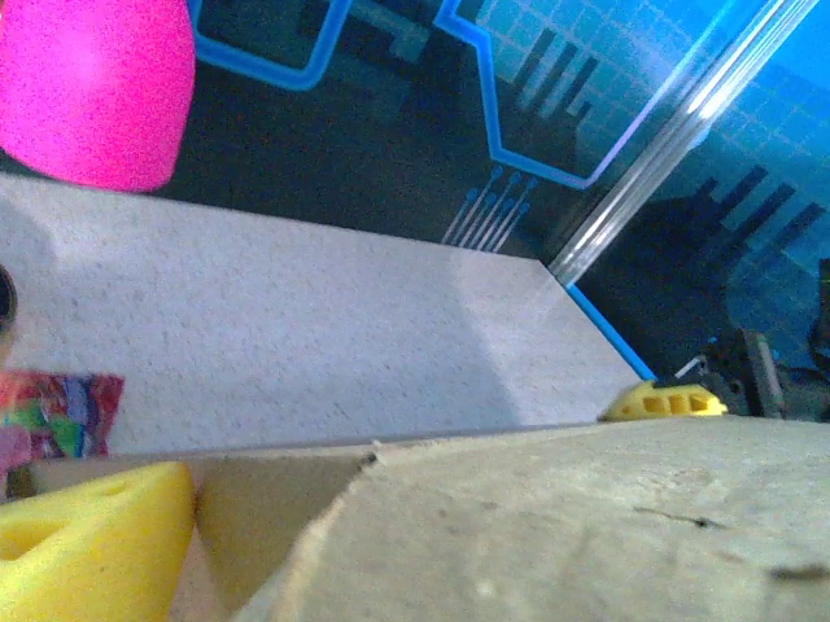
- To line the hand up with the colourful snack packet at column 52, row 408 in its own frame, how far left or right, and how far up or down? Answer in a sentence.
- The gripper should go 188 mm to the left and 87 mm down.
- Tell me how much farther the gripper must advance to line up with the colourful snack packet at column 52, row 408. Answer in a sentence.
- That'd be 133 mm.
